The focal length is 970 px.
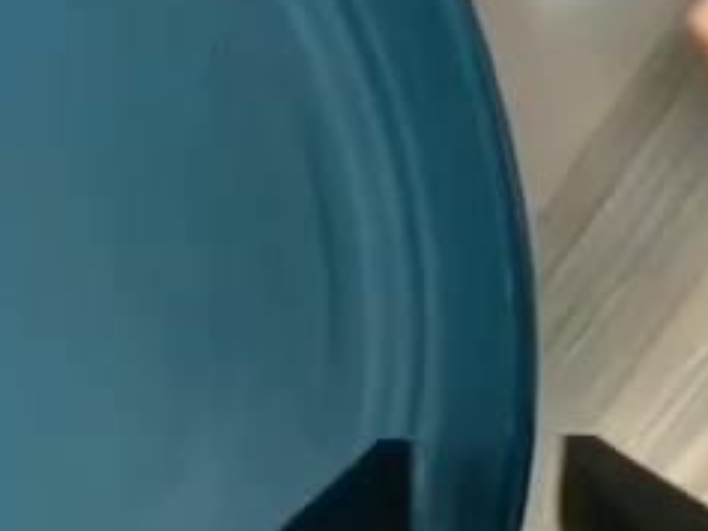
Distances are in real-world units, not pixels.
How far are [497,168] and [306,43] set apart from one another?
2.6 cm

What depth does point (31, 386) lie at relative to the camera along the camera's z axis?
0.134 m

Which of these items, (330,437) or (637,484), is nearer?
(637,484)

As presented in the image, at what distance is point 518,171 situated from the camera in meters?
0.117

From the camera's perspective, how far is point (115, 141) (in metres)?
0.122

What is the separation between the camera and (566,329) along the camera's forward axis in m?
0.120

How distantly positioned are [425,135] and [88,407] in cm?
6.0

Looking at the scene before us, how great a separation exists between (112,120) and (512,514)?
0.069m

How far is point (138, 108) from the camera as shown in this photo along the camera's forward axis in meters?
0.120

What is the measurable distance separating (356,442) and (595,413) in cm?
3.1

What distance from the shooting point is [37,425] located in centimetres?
13.5

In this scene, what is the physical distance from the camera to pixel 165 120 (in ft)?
0.394

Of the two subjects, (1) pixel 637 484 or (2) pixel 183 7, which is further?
(2) pixel 183 7

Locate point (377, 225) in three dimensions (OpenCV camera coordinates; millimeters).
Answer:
(3, -5, 116)

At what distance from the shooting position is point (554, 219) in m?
0.117

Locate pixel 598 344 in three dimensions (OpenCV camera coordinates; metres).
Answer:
(0.031, 0.010, 0.120)

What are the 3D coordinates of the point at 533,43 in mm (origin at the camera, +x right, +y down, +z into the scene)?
(21, -26, 113)

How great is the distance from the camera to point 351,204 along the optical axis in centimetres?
11.6

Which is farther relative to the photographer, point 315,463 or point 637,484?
point 315,463
